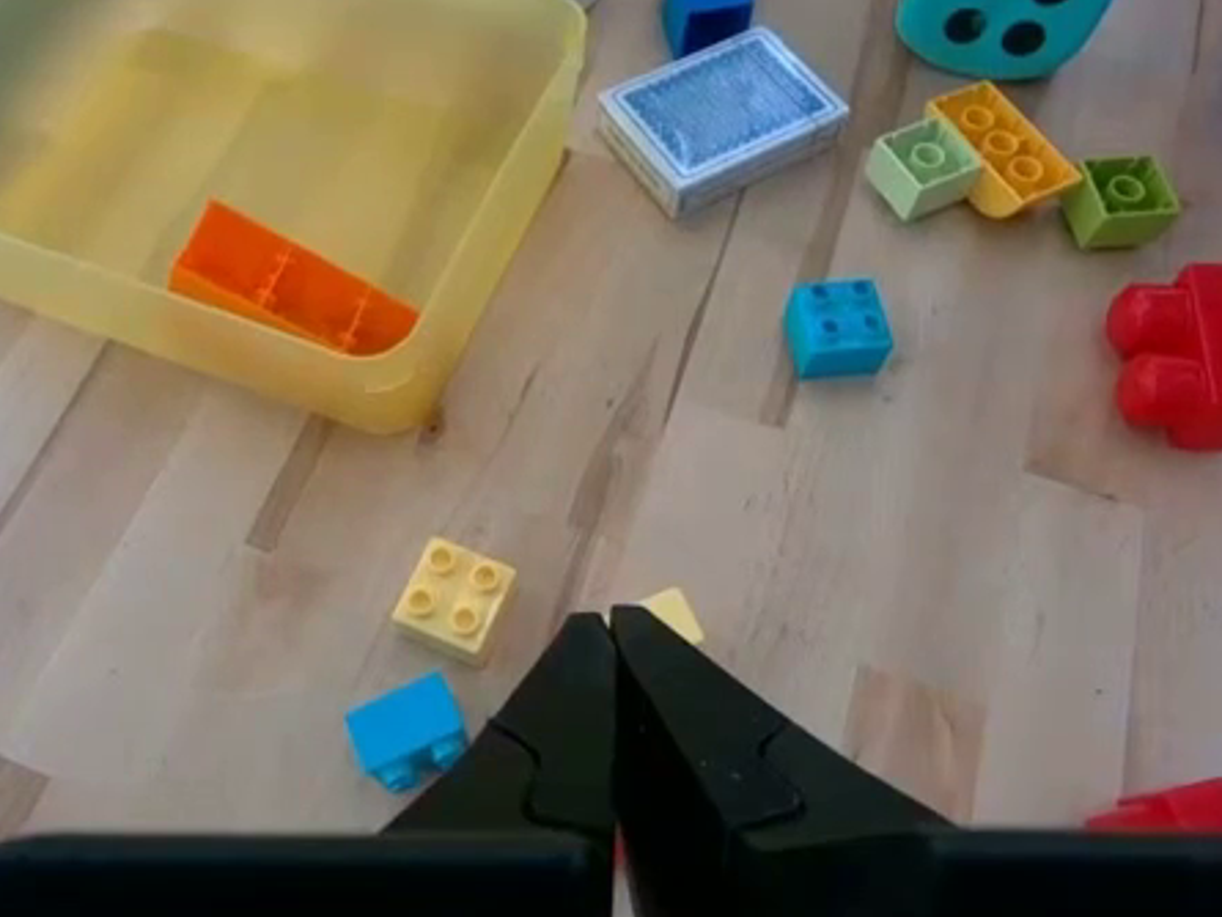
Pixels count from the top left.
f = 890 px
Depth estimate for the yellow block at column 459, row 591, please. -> around 29.5 centimetres
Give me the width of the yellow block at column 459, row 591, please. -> around 3.2 centimetres
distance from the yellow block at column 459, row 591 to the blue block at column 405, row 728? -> around 5.0 centimetres
